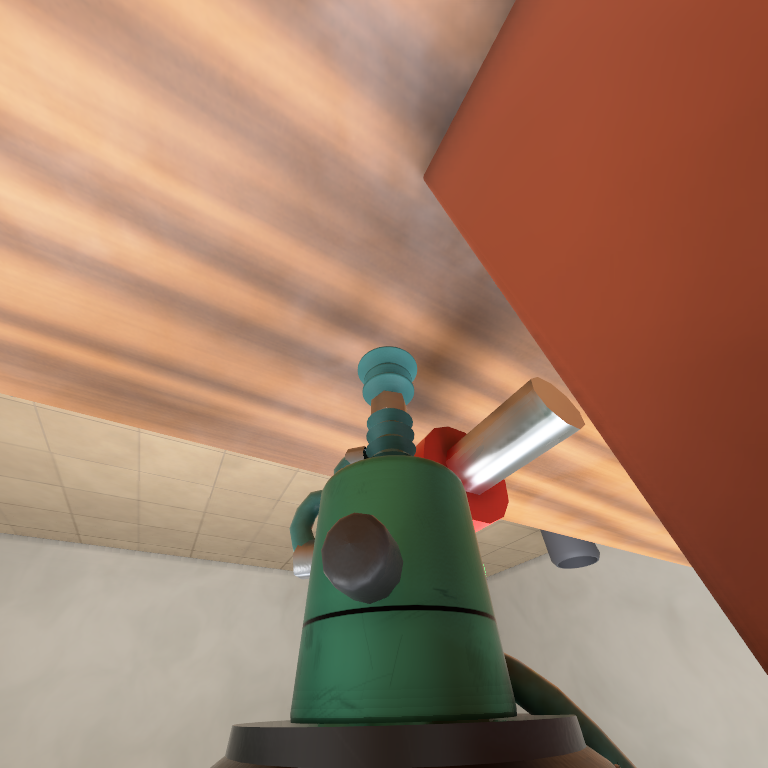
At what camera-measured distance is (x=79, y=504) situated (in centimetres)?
195.2

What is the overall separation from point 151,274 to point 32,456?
2.31 metres

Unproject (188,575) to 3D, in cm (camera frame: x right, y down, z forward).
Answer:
(-168.6, 165.2, 257.1)

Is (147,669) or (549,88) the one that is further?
(147,669)

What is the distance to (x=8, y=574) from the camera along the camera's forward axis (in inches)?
83.08

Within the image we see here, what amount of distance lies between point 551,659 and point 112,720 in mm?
3183

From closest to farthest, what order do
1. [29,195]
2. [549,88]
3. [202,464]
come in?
[549,88] < [29,195] < [202,464]

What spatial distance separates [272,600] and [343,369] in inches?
133.43

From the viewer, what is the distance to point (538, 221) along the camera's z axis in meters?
0.04

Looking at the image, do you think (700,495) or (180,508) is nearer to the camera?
(700,495)

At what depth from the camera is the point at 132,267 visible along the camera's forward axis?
5.70 inches

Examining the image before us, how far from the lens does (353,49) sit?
0.323 ft

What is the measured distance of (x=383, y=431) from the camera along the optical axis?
94mm

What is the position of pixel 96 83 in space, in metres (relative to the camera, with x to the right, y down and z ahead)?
(-0.099, -0.103, 0.102)

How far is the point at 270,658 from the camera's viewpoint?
2479 mm

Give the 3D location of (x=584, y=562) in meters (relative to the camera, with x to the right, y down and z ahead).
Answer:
(1.358, 1.209, 2.018)

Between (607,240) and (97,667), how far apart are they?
11.237 feet

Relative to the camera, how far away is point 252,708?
2.25m

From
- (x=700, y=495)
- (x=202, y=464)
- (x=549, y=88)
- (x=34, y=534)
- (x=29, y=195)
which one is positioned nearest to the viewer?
(x=700, y=495)

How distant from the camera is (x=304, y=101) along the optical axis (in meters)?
0.11

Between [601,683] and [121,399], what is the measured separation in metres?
3.36

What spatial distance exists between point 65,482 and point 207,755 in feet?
6.78

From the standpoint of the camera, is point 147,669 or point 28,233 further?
point 147,669
